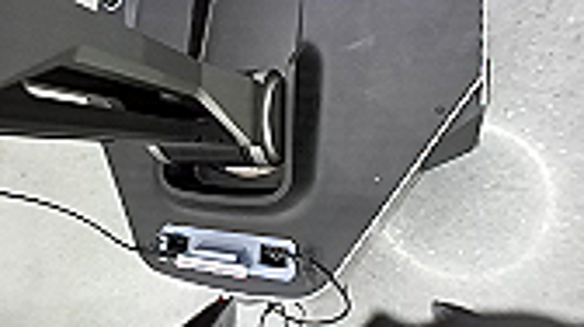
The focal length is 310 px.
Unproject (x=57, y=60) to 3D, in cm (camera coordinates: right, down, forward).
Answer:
(-12.3, -5.4, 16.5)

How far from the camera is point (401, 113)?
1.260 feet

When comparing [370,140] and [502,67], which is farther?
[502,67]

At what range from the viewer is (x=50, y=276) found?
1073mm

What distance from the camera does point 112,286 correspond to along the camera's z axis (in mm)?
978

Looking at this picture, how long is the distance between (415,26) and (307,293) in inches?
14.32

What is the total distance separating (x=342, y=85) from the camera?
407 millimetres

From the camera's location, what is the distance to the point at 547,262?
59.1cm

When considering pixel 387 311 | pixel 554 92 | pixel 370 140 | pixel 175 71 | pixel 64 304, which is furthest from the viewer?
pixel 64 304

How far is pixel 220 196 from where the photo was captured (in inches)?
16.89

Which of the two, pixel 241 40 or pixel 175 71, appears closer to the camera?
pixel 175 71

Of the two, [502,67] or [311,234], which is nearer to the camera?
[311,234]

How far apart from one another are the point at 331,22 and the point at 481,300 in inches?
23.71

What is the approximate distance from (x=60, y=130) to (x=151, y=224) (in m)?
0.338

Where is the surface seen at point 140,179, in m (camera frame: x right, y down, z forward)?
(-0.248, 0.026, 0.517)

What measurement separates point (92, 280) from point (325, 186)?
97.6cm

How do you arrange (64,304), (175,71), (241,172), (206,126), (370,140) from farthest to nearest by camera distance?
(64,304) → (241,172) → (370,140) → (206,126) → (175,71)

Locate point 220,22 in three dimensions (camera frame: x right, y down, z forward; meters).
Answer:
(-0.121, -0.243, 0.540)

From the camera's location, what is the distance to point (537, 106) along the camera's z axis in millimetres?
585

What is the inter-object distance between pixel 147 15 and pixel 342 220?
490mm

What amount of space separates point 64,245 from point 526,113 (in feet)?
4.423

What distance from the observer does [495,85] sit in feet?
1.971

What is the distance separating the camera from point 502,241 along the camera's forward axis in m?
0.612
